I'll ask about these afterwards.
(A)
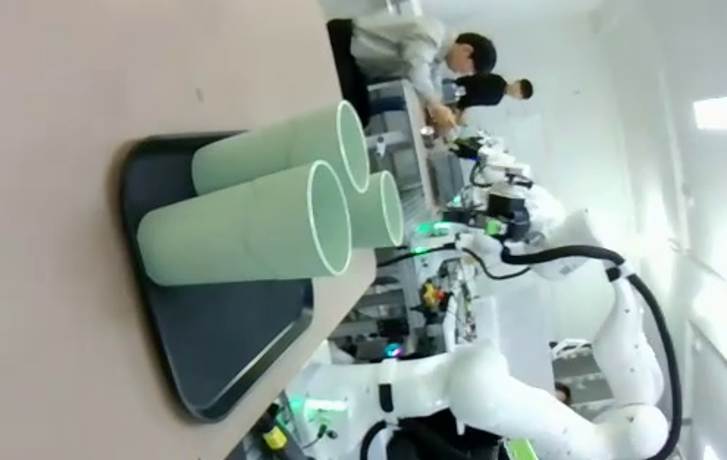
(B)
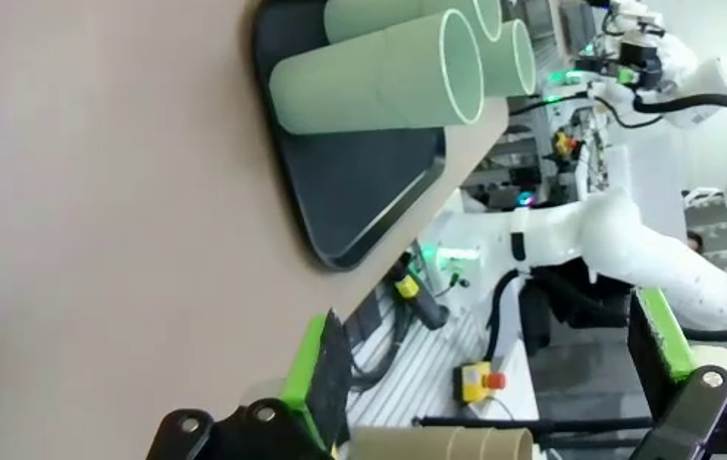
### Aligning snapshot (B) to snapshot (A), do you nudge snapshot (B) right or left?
left

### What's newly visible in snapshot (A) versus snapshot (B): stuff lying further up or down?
up

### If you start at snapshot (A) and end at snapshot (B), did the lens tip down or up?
down

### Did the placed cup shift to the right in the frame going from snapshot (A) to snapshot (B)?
yes

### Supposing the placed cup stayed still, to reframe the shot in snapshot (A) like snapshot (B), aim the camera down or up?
down

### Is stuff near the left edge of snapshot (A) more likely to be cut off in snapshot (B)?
no

